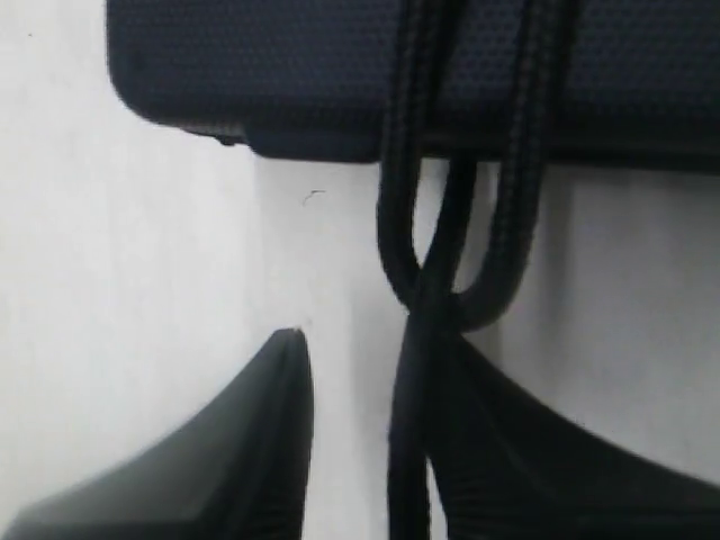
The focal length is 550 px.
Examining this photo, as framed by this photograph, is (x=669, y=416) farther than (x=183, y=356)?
No

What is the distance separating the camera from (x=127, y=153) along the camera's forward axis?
18.9 centimetres

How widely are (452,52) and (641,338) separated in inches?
3.61

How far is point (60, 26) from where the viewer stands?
0.198 metres

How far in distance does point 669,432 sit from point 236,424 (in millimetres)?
108

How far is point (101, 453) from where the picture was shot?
7.84 inches

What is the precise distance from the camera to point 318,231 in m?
0.164

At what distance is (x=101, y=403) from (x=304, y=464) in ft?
0.385

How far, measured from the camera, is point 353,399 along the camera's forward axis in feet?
0.533

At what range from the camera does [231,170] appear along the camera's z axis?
0.174m

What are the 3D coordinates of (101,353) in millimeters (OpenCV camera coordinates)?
(-91, 39, 197)

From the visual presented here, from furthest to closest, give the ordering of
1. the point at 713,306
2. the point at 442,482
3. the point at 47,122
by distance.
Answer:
the point at 47,122 > the point at 713,306 > the point at 442,482

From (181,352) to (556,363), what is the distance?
0.117 m

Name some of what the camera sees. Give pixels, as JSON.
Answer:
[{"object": "cord", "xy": [410, 449]}]

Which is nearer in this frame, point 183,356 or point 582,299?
point 582,299

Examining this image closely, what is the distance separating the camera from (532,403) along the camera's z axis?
0.267ft

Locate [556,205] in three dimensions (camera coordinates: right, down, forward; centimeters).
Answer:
(5.0, -1.0, 13.9)

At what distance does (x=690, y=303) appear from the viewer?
0.130 meters
